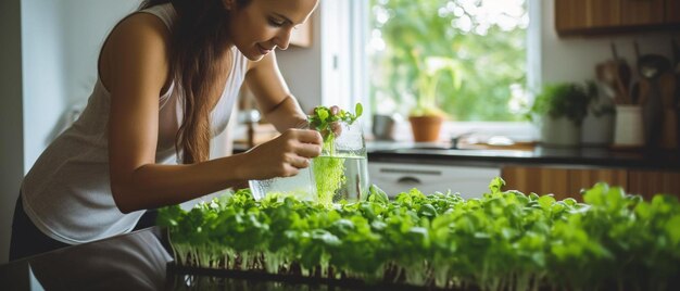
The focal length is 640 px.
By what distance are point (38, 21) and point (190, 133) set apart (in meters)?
1.53

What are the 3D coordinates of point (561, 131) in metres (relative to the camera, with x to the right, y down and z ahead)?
(1.02, -0.06, 2.96)

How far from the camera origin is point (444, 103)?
3646mm

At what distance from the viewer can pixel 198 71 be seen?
3.90 feet

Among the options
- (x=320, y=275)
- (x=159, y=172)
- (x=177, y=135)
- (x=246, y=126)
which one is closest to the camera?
(x=320, y=275)

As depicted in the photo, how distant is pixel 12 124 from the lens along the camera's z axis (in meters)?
2.39

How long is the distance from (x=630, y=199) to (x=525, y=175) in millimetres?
1723

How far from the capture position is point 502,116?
3467mm

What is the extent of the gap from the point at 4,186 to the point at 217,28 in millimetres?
1672

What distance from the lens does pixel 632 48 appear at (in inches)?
113

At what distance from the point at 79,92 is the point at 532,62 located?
7.07 ft

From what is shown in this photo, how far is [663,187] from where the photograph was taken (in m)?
2.23

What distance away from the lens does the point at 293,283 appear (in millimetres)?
818

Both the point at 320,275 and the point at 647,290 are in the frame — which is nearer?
the point at 647,290

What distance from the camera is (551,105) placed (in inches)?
116

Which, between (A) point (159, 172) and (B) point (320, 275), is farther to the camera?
(A) point (159, 172)

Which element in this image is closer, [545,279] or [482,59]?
[545,279]

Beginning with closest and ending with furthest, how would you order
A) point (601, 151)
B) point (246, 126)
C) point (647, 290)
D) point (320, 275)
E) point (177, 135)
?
1. point (647, 290)
2. point (320, 275)
3. point (177, 135)
4. point (601, 151)
5. point (246, 126)

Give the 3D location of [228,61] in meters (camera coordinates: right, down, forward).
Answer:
(-0.23, -0.17, 1.31)

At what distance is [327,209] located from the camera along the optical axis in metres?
0.97

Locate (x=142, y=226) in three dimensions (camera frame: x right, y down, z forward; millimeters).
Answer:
(-441, 181, 1436)

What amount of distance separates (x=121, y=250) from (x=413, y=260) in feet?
1.58

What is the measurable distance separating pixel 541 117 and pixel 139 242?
7.84ft
